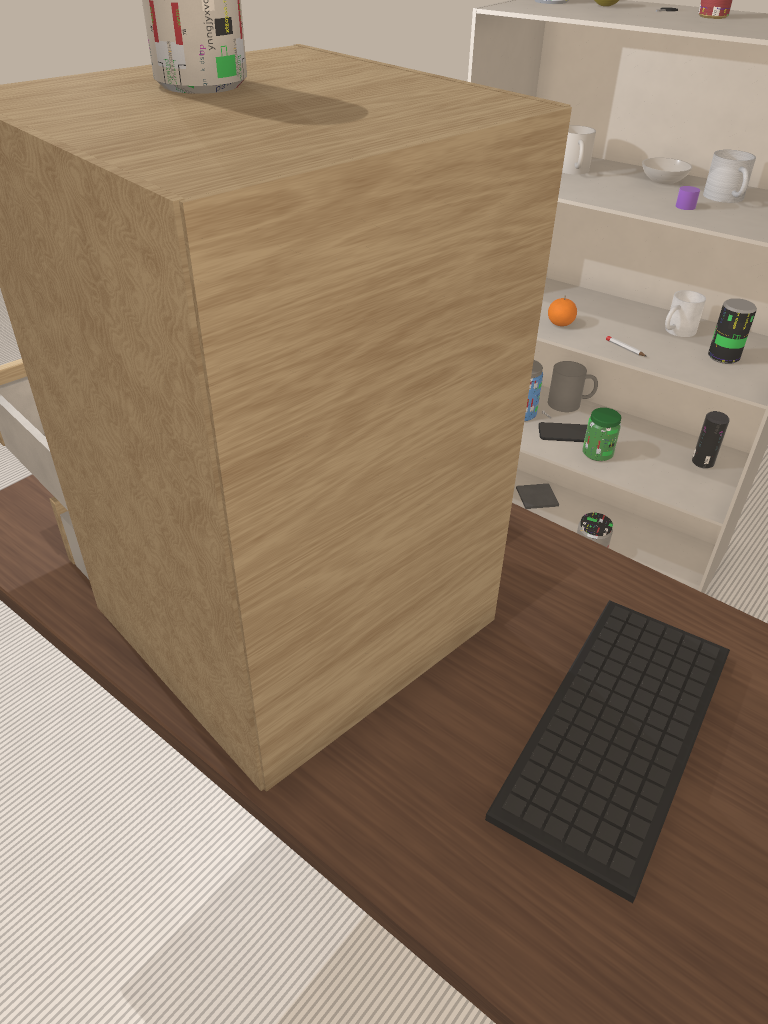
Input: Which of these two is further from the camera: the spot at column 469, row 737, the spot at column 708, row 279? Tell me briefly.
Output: That's the spot at column 708, row 279.
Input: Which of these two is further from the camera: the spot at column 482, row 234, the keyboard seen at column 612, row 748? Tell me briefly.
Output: That's the keyboard seen at column 612, row 748.
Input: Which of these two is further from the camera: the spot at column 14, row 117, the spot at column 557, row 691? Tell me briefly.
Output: That's the spot at column 557, row 691.
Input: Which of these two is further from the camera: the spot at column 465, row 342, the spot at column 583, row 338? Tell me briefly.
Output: That's the spot at column 583, row 338.
